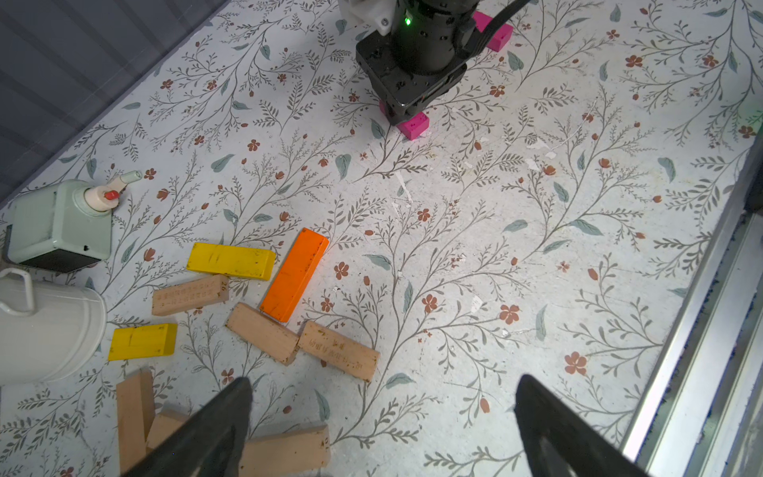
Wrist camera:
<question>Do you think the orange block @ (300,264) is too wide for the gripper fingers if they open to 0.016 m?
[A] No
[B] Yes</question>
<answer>[B] Yes</answer>
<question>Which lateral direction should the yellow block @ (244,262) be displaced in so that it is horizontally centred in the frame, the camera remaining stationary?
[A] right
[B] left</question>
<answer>[A] right</answer>
